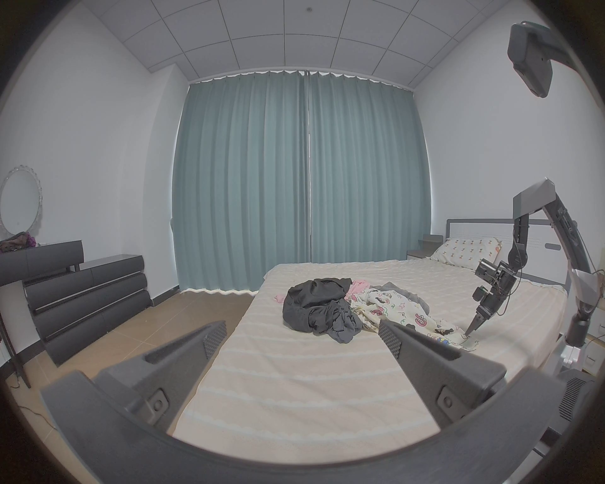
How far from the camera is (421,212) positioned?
1.856 metres

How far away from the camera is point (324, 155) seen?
1.701 metres

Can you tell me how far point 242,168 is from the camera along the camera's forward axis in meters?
1.687

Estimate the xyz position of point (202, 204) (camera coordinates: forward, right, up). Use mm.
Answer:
(1704, -1161, 430)

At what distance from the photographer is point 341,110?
165.0 cm

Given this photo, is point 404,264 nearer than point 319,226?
Yes

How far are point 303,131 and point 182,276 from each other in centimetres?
228.4

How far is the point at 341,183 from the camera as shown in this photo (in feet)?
5.771

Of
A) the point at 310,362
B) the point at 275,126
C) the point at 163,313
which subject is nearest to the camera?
the point at 310,362

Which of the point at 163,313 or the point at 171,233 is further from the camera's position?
the point at 171,233

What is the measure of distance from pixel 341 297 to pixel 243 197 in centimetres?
154.1

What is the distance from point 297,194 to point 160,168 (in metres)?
1.610

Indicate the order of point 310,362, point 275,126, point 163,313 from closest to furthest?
1. point 310,362
2. point 163,313
3. point 275,126

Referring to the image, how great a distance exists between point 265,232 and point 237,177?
0.705 meters

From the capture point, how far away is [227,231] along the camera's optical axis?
1.768 meters

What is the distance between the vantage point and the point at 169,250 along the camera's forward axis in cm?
163.2

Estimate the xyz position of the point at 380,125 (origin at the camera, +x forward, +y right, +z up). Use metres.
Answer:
(1.688, 1.016, 1.489)

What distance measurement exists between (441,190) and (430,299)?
5.685ft

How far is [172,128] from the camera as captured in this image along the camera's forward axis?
142.2 cm

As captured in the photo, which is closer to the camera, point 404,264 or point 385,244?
point 404,264

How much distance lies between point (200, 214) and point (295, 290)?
5.376ft

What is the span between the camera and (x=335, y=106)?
5.375ft

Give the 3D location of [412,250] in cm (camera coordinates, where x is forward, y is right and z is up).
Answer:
(192.4, 148.6, -11.1)
